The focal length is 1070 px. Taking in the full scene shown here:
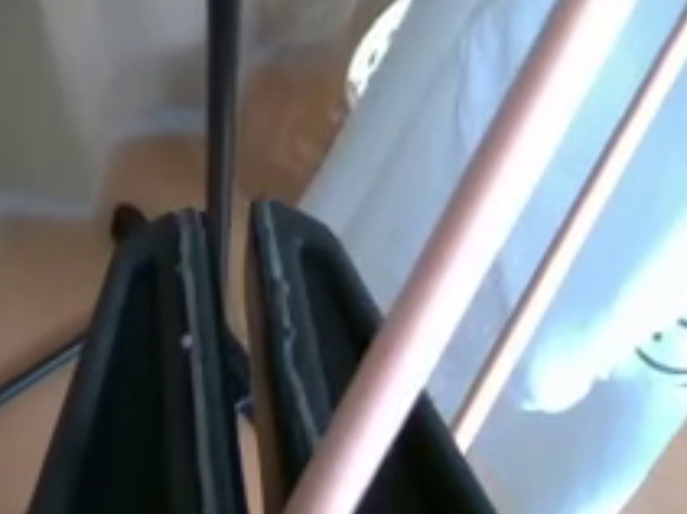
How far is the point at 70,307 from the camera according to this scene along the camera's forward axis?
125.5 cm

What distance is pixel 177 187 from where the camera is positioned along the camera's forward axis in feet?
4.31

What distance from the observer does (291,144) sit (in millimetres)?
1354

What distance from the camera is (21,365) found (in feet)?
3.98

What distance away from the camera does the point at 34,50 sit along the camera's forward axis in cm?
100.0

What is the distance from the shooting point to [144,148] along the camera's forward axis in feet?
4.16
